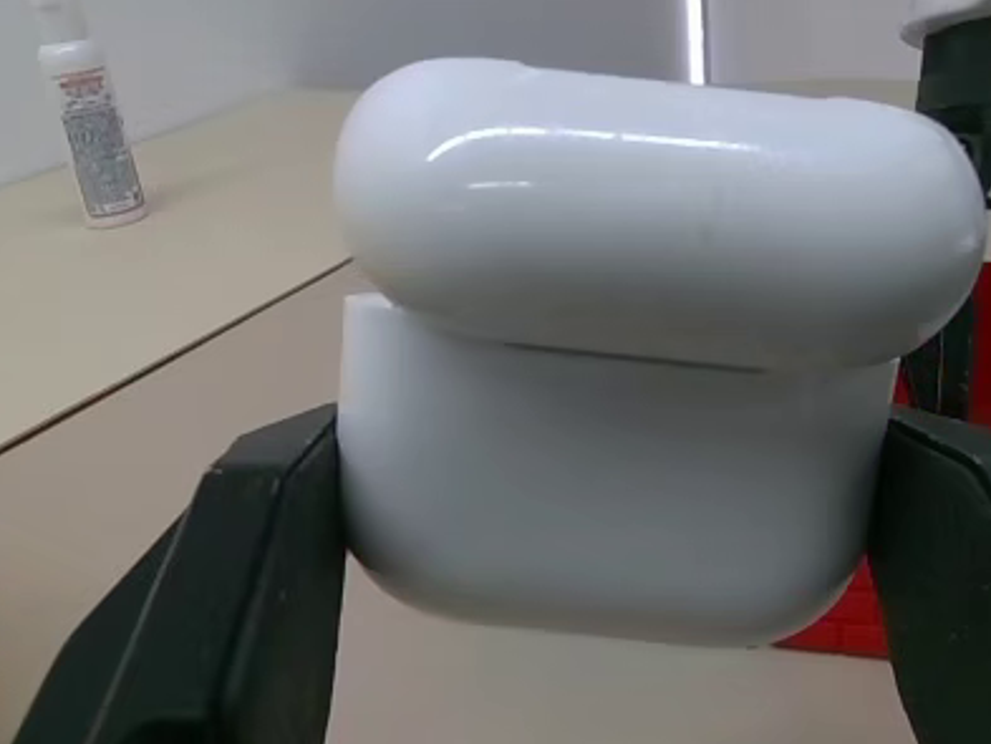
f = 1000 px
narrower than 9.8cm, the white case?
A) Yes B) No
A) Yes
